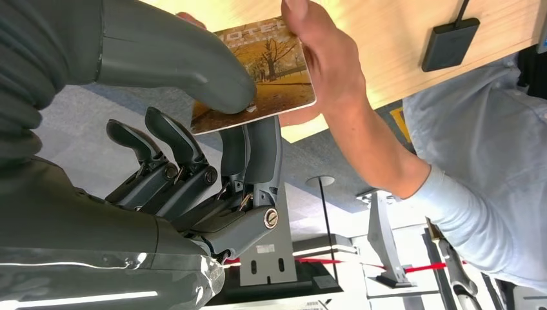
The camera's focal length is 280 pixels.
depth at the point at <504, 241> = 36 cm
depth at the point at <507, 245> = 36 cm
